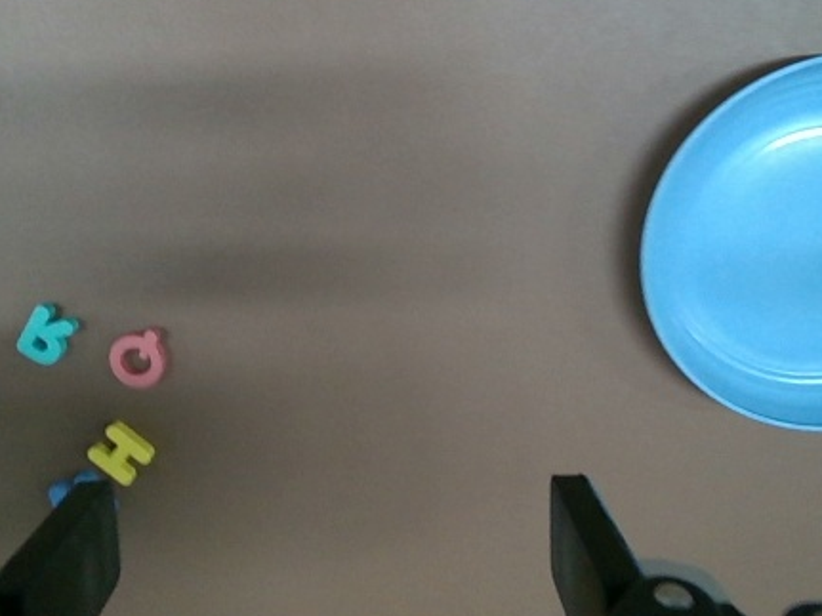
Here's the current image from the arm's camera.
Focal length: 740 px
Q: lateral offset of the blue plate at <819, 229> from the end effector's fingertips.

242 millimeters right.

How far do you have to raise or lower the gripper, in its own frame, to point straight at the blue plate at <819, 229>?

28 millimeters up.

